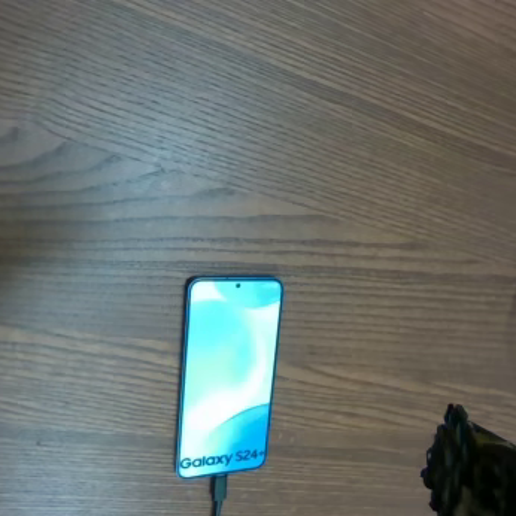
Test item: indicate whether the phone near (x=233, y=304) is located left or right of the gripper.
It's right for the phone near (x=233, y=304).

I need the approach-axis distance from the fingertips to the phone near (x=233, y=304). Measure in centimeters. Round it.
It's 24 cm.

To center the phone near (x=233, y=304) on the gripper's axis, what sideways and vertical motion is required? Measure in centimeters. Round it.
Move the gripper 2 cm right and 11 cm down.

